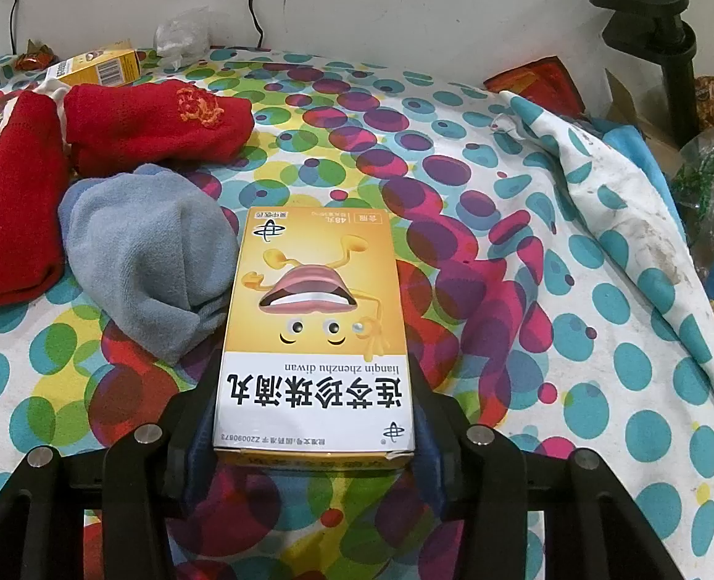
[request] Give me the range from the camera to the spot at <506, 413>. Use inches.
[reply] 5.0
[request] Need depth of the spot at <81, 142> from the camera. Use inches.
[reply] 5.7
[request] How distant is the spot at <81, 144> from the spot at <506, 413> in inches?
[reply] 8.9
